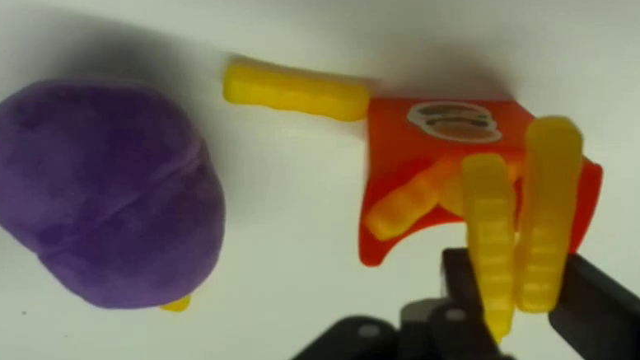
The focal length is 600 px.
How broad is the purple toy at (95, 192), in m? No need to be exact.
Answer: 0.08 m.
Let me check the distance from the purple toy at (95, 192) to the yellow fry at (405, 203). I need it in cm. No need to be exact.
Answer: 9 cm.
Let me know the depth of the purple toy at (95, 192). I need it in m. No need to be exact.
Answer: 0.18 m.
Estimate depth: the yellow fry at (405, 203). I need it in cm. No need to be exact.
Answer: 20 cm.
